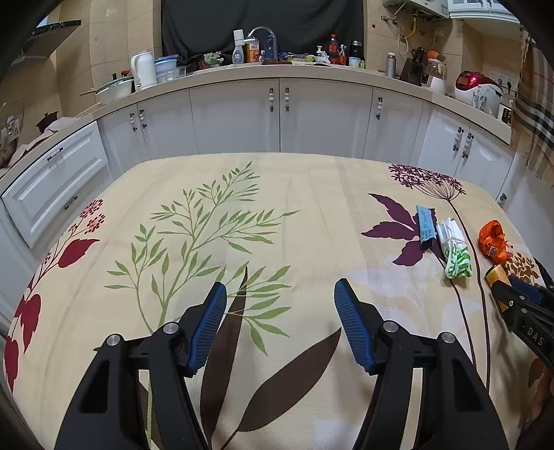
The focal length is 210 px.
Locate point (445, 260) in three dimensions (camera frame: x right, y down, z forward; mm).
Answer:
(176, 30, 173)

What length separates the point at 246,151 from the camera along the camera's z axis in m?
1.035

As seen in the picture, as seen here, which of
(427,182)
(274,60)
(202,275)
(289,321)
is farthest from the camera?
(274,60)

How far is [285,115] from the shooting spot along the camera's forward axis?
898 millimetres

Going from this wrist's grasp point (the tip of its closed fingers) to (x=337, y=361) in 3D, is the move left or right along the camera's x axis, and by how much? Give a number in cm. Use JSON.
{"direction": "right", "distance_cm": 3.8}

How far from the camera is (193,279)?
16.7cm

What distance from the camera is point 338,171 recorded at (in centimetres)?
30.3

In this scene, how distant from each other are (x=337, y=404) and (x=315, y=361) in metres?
0.035

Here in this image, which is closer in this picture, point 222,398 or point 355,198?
point 222,398

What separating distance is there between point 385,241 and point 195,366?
0.197m

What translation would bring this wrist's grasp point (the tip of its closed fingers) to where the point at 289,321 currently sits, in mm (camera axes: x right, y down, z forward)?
(7, 28, 11)

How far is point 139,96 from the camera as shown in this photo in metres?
0.772

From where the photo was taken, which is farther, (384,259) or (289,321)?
(384,259)

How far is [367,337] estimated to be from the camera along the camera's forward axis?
7.2cm

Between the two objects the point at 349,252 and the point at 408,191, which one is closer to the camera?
the point at 349,252

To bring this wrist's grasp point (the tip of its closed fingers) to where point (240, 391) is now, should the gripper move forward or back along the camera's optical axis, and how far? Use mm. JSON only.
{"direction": "back", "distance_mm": 27}

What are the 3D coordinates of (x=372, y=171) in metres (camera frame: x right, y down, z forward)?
(0.147, -0.097, 0.306)

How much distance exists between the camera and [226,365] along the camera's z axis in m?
0.116

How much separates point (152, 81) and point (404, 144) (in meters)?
1.549

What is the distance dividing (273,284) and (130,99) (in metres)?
1.280

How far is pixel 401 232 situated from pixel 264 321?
0.170 meters

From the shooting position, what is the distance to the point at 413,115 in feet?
2.676

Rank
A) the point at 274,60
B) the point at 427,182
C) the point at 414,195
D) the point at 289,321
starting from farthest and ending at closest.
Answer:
the point at 274,60 → the point at 427,182 → the point at 414,195 → the point at 289,321

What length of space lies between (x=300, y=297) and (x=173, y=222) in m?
0.165

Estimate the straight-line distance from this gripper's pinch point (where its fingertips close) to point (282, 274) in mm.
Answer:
42

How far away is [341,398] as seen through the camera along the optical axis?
0.323 ft

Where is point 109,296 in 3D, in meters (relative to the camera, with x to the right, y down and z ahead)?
(-0.160, 0.060, 0.145)
